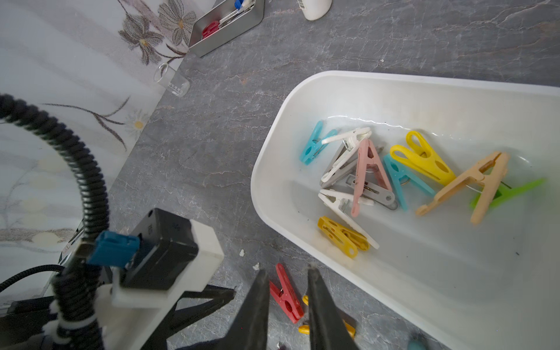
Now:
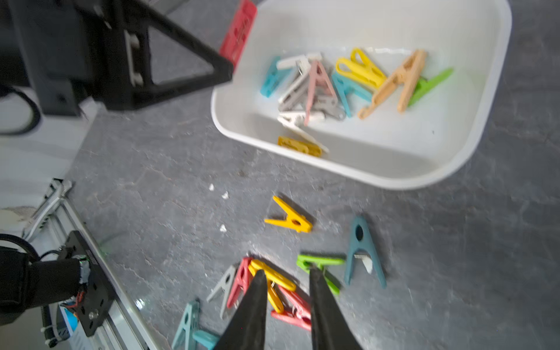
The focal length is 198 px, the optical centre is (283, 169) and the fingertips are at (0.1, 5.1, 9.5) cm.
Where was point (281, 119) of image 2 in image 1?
[323, 197]
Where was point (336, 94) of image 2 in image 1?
[388, 180]
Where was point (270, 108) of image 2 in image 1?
[310, 179]
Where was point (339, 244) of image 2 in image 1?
out of view
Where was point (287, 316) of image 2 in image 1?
out of view
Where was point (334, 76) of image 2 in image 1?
[387, 160]
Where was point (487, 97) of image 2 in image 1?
out of view
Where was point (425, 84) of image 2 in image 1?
[508, 190]
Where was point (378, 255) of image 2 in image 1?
out of view
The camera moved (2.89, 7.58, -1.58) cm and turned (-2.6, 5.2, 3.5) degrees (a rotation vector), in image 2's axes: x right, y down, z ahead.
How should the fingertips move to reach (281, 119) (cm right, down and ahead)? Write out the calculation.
In image 1: (323, 197)
Lens distortion: small, but non-square pixels can throw off triangulation
Depth by eye ≈ 25.0 cm
Right of the camera ≈ -0.3 cm
Down from the camera ≈ -5.9 cm
Offset = (right, down, depth) − fingertips = (-0.3, -5.9, 25.0) − (0.1, 5.1, 9.5) = (-0.4, -11.0, 15.5) cm
Would closing now pinch that exact spot? no
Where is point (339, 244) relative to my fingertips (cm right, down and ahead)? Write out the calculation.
In image 1: out of view, so can't triangulate
Depth by eye ≈ 20.2 cm
Right of the camera ≈ 5.7 cm
Down from the camera ≈ 7.2 cm
Offset = (right, down, depth) − fingertips = (5.7, 7.2, 20.2) − (0.1, 5.1, 9.5) = (5.6, 2.1, 10.7) cm
Would closing now pinch that exact spot? no
